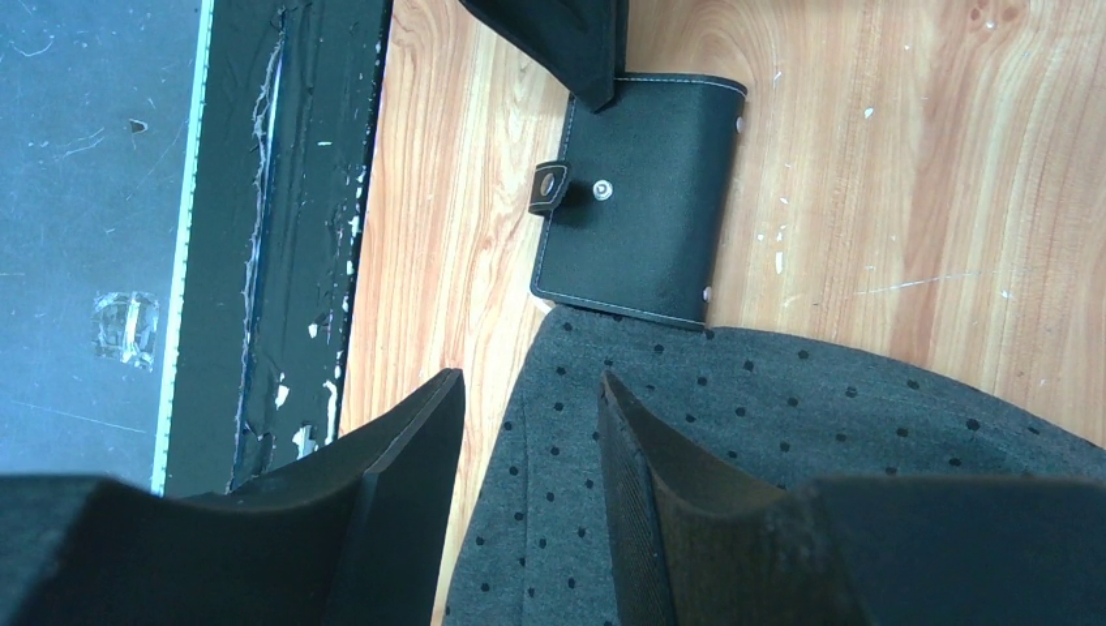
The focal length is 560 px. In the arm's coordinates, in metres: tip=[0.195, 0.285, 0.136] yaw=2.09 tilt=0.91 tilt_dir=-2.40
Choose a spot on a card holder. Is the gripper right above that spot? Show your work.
Card holder: pixel (627, 196)
Going straight down, the gripper lands at: (597, 358)
Gap right in the picture ≈ 0.013 m
Gap up in the picture ≈ 0.070 m
Picture right, in the arm's axes = (cos(yaw), sin(yaw)) = (cos(2.09), sin(2.09)) = (-0.496, 0.868)
Picture up, in the arm's axes = (-sin(yaw), cos(yaw)) = (-0.868, -0.496)
Move = gap right · picture right + gap up · picture up = 0.013 · (-0.496, 0.868) + 0.070 · (-0.868, -0.496) = (-0.067, -0.023) m
Target = tip + move = (0.195, 0.285) + (-0.067, -0.023) = (0.128, 0.262) m
Distance to move = √((-0.067)² + (-0.023)²) = 0.071 m
Lined up (within 0.02 m)? 0.071 ≥ 0.02, so no
